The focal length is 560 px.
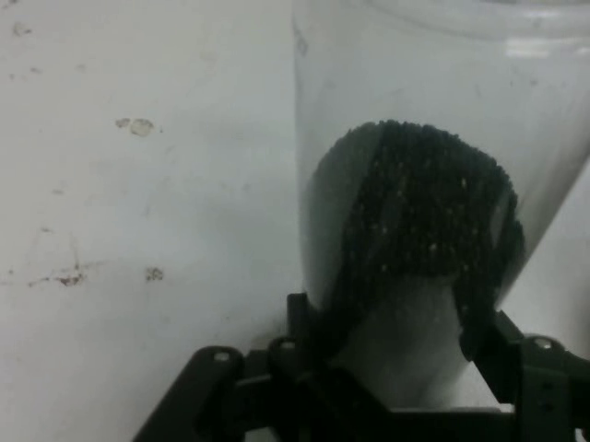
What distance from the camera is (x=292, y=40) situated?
13.69 inches

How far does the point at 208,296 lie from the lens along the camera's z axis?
9.39 inches

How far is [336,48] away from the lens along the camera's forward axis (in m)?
0.34

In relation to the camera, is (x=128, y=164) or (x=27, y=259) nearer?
(x=27, y=259)

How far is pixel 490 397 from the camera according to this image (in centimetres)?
21.0

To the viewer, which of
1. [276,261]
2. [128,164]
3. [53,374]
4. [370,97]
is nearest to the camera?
[53,374]

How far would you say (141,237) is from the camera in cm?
25.8

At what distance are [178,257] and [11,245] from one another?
7.6 cm

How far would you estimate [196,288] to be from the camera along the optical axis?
24.1cm

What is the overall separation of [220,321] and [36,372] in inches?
2.87

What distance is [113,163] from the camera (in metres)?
0.28

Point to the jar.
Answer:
(433, 184)

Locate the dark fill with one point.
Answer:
[424,202]

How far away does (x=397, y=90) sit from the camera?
0.33m

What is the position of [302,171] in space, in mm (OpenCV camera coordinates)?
(4, -25, 286)

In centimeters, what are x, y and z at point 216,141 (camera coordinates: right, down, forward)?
(-4.2, -4.2, 29.5)

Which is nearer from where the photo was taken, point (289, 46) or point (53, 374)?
point (53, 374)

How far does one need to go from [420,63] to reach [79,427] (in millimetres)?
263

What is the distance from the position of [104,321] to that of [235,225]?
0.232 ft
